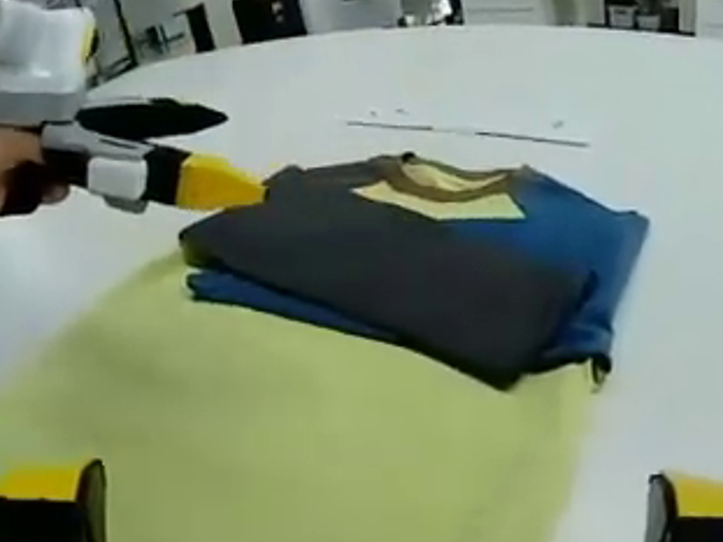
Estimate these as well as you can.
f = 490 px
### How far into the scene is the spot at pixel 670,252, counting from the camera? Roughly is fine. Answer in a sentence.
The spot at pixel 670,252 sits about 11 inches away.

### The spot at pixel 173,45 — depth? Roughly is fine. Tell me briefly.
Looks like 210 inches.

### Give the depth of the spot at pixel 721,336 relative to the camera. Roughly is fine. Tell me briefly.
Looks like 9 inches.

